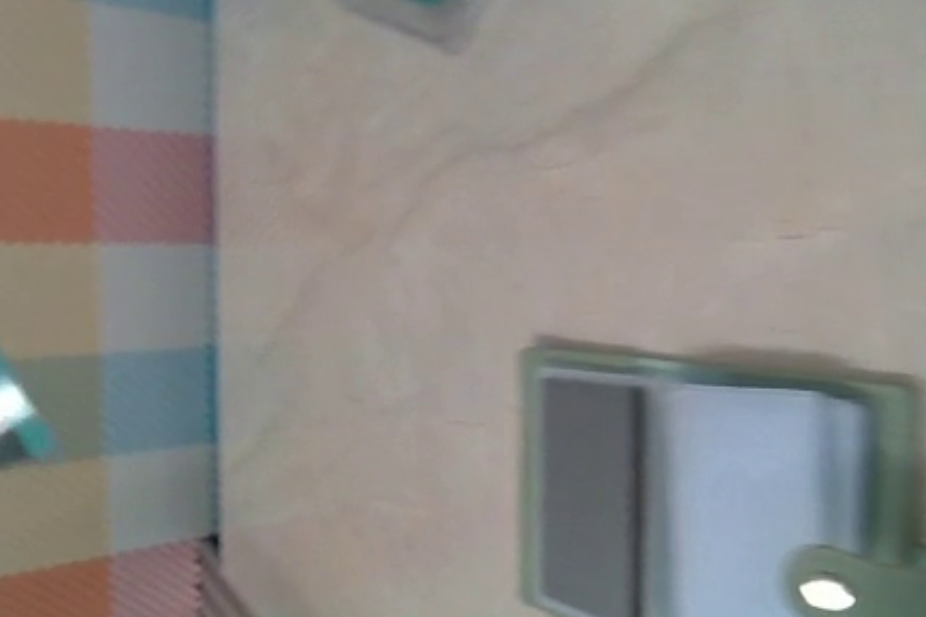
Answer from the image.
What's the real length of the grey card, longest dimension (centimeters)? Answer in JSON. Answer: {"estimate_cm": 8.5}
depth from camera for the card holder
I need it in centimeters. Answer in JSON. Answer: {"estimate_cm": 21.7}
